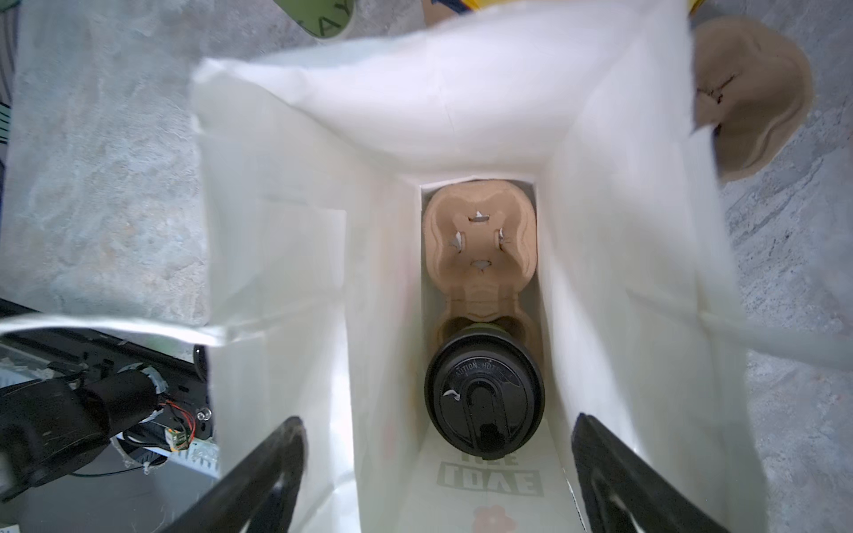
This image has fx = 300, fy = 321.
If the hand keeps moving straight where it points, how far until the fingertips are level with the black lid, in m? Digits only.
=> 0.093
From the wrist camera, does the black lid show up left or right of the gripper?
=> right
